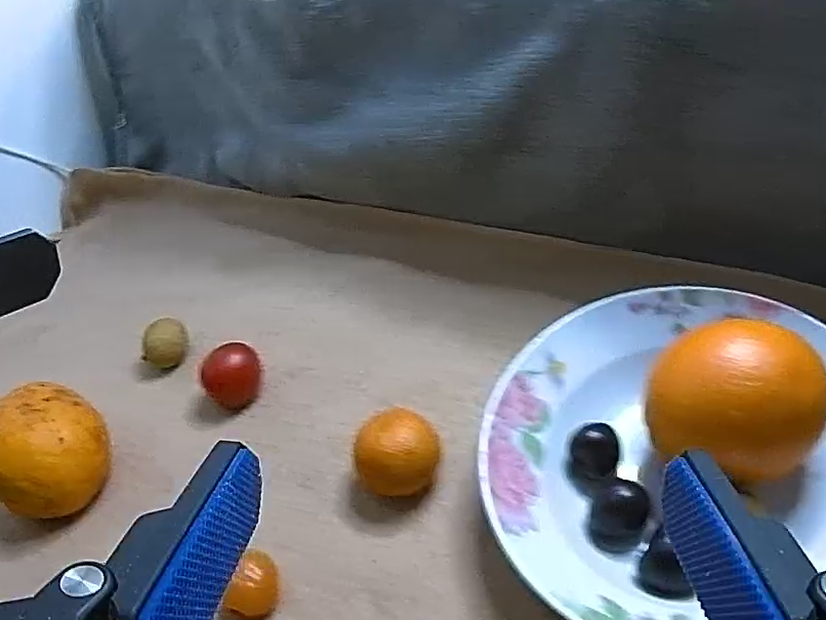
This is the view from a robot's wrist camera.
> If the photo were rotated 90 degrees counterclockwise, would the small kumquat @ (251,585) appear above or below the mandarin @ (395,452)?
below
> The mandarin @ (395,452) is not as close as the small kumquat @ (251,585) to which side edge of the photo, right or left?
left
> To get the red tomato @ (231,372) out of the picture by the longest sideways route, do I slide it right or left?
right
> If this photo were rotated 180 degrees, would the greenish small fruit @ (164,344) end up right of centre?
yes
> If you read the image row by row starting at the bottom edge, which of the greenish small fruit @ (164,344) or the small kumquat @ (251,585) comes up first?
the small kumquat
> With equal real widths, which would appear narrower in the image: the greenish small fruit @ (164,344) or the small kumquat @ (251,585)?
the greenish small fruit
